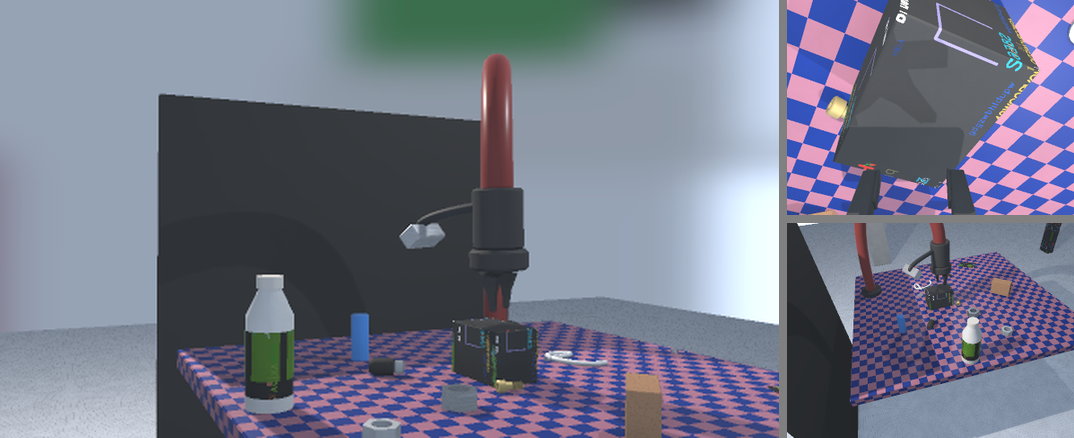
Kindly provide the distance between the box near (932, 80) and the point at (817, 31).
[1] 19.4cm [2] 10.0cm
2
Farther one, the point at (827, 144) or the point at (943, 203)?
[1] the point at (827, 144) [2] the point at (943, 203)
2
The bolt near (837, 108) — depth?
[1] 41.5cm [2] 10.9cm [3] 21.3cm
3
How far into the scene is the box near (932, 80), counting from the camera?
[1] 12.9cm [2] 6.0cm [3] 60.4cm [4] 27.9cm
1
